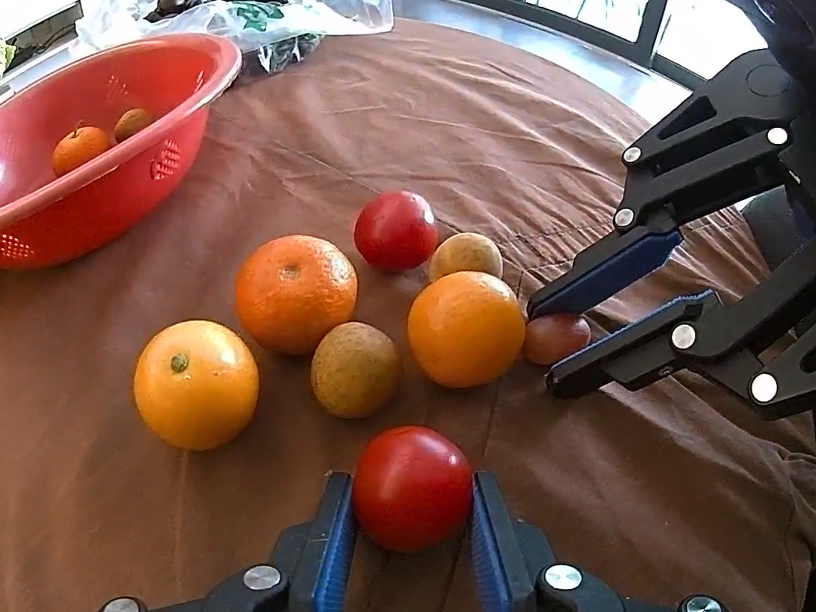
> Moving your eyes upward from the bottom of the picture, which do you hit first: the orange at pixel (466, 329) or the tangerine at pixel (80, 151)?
the orange
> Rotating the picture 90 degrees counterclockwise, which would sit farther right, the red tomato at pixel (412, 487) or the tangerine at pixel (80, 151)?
the red tomato
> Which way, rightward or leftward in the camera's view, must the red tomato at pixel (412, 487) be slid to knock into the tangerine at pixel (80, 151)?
leftward
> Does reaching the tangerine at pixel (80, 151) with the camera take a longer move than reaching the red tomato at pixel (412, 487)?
yes
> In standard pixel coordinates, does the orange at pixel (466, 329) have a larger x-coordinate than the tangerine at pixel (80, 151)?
yes
